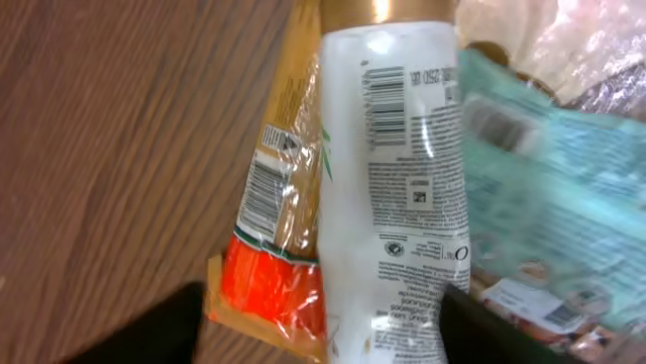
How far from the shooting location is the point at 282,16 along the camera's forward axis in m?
0.18

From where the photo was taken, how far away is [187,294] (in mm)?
85

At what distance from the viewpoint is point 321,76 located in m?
0.13

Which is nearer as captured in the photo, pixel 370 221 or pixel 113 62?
pixel 370 221

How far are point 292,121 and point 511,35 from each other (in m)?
0.11

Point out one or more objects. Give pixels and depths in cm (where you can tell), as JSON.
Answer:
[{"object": "teal packet", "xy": [546, 173]}, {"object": "white tube", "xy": [393, 182], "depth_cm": 12.6}, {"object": "orange packet", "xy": [273, 273], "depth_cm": 17.1}]

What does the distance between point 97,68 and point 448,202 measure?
8.80 inches

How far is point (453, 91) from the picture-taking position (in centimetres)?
11.4

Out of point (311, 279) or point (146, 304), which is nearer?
point (311, 279)

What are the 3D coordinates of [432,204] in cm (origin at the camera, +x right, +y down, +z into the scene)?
(4.2, 0.9, 12.3)

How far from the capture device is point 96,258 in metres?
0.23

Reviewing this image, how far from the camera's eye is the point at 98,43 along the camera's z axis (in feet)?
0.67

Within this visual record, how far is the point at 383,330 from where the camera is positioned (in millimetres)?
141

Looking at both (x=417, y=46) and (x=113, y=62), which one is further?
(x=113, y=62)

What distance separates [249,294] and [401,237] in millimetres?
93

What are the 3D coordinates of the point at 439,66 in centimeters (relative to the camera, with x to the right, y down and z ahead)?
(4.0, -3.8, 10.9)

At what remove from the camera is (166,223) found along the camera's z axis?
0.22 metres

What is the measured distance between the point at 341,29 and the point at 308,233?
0.09 metres
